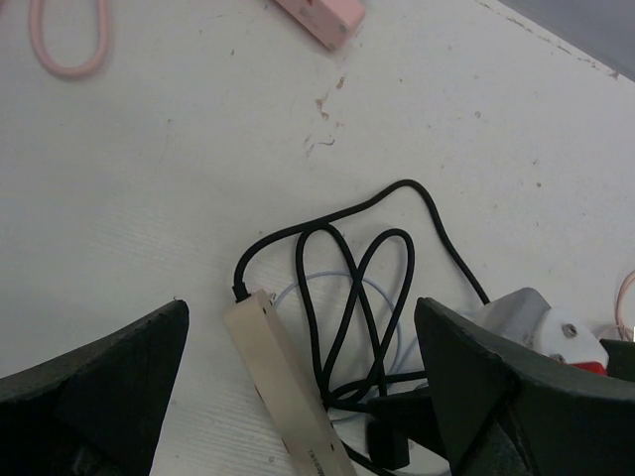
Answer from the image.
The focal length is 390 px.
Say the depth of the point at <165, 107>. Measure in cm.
Around 33.3 cm.

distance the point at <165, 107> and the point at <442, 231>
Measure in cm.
Around 28.4 cm.

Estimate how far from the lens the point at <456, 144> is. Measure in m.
Around 0.416 m.

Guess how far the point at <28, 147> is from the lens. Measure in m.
Around 0.299 m.

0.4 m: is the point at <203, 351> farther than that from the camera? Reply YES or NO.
NO.

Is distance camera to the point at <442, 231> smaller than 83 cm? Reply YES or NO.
YES.

